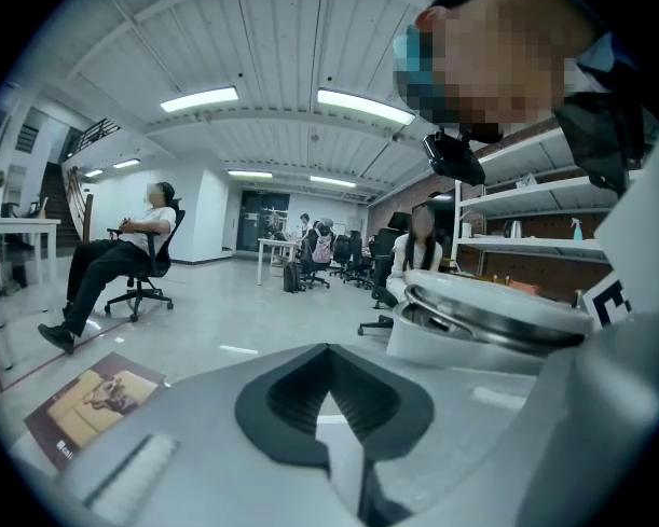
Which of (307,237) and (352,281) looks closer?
(307,237)

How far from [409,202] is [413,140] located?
1.424 meters

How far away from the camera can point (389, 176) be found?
12.732 ft

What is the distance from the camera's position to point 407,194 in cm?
355.3

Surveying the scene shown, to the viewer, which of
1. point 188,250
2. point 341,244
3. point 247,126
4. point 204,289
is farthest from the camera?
point 341,244

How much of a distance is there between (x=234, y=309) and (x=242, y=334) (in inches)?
18.94

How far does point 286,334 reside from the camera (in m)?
1.221

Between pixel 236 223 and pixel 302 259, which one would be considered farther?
pixel 236 223

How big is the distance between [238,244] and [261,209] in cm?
125.5

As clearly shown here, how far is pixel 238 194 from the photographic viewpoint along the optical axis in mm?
4425

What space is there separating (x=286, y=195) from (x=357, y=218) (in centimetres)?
227.8

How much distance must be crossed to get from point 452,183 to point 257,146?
13.032 ft

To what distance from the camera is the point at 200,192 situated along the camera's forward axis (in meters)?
2.993

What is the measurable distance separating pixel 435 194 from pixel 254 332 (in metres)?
2.916

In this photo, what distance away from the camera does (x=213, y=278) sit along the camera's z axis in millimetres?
2404

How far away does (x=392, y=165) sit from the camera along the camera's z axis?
334.2 cm

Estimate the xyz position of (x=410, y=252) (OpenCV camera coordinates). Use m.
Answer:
(0.598, -0.080, 1.138)

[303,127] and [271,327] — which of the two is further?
[303,127]

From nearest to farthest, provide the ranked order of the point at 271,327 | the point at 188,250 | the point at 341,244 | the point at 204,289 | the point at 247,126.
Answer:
the point at 271,327
the point at 204,289
the point at 247,126
the point at 188,250
the point at 341,244

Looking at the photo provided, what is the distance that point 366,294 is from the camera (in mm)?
2819

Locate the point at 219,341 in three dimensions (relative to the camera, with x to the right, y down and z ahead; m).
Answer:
(-0.766, 0.543, 0.947)

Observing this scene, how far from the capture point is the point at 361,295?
2.690 metres

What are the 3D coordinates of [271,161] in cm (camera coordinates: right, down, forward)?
(-150.7, -267.9, 371.8)
